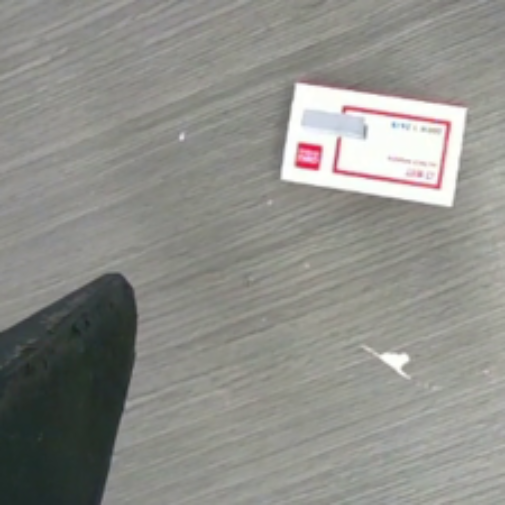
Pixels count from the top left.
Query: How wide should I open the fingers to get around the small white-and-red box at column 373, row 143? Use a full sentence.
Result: Width-wise, the small white-and-red box at column 373, row 143 comes in at 3.9 centimetres.
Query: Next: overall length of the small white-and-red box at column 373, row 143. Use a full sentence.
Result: Physically, the small white-and-red box at column 373, row 143 is about 6.8 centimetres in length.
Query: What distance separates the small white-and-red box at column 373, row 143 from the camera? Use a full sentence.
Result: From the viewpoint of this photo, the small white-and-red box at column 373, row 143 is 29.3 centimetres away.
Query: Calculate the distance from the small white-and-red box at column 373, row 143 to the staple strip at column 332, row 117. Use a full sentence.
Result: The straight-line distance between the small white-and-red box at column 373, row 143 and the staple strip at column 332, row 117 is 1.9 centimetres.
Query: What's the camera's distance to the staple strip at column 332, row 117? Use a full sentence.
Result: From the look of it, the staple strip at column 332, row 117 is 29.4 centimetres from the camera.
